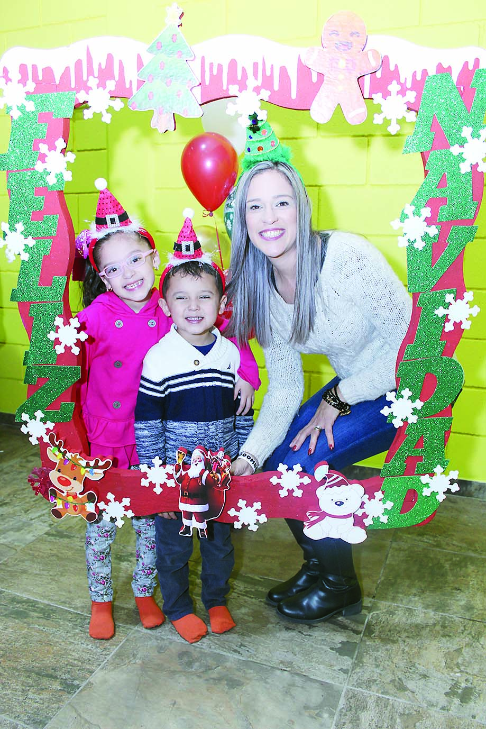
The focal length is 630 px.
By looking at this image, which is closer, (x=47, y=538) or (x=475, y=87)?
(x=475, y=87)

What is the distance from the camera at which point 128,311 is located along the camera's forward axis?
1506 mm

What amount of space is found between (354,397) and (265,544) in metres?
0.72

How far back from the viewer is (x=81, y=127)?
2.54 m

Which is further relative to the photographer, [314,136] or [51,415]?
[314,136]

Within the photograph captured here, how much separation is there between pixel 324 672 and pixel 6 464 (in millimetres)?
1651

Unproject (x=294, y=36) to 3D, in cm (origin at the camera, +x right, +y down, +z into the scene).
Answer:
(18, -114, 220)

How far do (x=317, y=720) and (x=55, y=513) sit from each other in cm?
74

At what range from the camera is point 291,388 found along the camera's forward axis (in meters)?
1.62

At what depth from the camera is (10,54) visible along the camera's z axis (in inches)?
53.7

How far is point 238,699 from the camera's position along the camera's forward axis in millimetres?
1376

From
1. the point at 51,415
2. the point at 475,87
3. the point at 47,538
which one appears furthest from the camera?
the point at 47,538

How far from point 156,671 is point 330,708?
400mm

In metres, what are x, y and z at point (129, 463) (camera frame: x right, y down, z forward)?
(-0.29, 0.25, 1.60)

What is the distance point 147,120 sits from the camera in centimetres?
245

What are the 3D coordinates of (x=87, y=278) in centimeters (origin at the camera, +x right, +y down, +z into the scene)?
(-41, -23, 165)

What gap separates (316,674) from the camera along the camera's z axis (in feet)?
4.77

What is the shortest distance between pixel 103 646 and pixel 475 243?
1.72 m

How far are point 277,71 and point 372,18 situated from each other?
42.6 inches

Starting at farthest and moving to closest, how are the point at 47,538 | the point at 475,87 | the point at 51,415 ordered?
the point at 47,538 → the point at 51,415 → the point at 475,87

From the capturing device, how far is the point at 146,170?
2.48 meters

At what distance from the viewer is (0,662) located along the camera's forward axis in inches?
58.3
